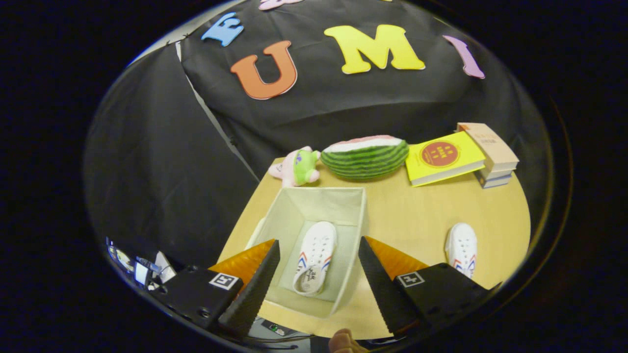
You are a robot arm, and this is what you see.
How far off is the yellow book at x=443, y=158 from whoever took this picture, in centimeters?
The camera sees the yellow book at x=443, y=158 at a depth of 37.6 cm.
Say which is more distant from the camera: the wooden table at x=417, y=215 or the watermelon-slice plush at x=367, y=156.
Between the wooden table at x=417, y=215 and the watermelon-slice plush at x=367, y=156, the greater distance from the camera belongs to the watermelon-slice plush.
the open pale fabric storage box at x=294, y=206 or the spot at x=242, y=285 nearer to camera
Weighing the open pale fabric storage box at x=294, y=206 against the spot at x=242, y=285 for camera distance, the nearer is the spot at x=242, y=285.
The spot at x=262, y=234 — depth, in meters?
The camera sees the spot at x=262, y=234 at a depth of 0.287 m.
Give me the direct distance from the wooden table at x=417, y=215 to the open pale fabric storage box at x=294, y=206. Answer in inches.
Taking depth into account, the wooden table at x=417, y=215 and the open pale fabric storage box at x=294, y=206 are 13.1 in apart.
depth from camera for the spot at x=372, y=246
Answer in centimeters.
The camera sees the spot at x=372, y=246 at a depth of 12.2 cm.
